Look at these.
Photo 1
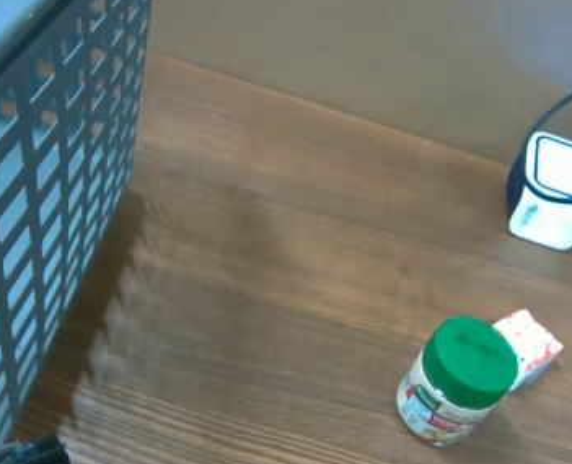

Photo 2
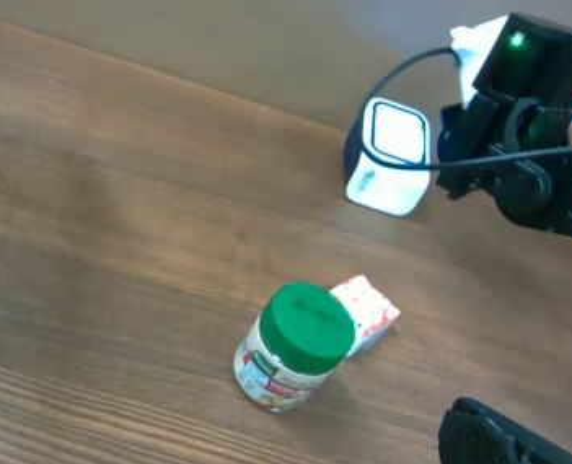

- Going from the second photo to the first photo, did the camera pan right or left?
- Left
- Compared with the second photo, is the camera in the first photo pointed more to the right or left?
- Left
